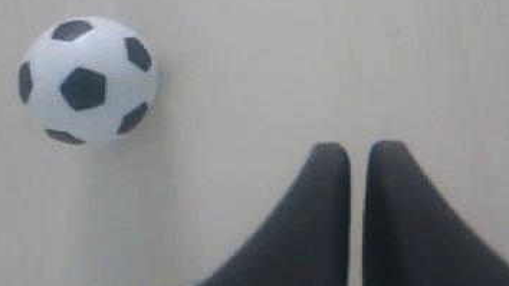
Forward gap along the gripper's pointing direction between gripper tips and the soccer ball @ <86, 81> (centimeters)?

Roughly 6.4 cm

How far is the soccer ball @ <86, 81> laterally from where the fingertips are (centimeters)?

Left by 7.1 cm

